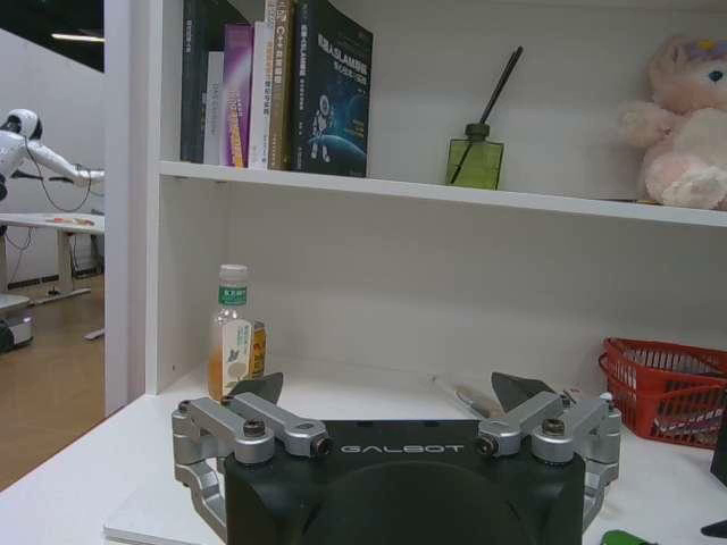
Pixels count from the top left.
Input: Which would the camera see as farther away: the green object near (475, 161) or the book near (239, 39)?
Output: the green object
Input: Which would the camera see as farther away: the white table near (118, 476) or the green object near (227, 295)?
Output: the green object
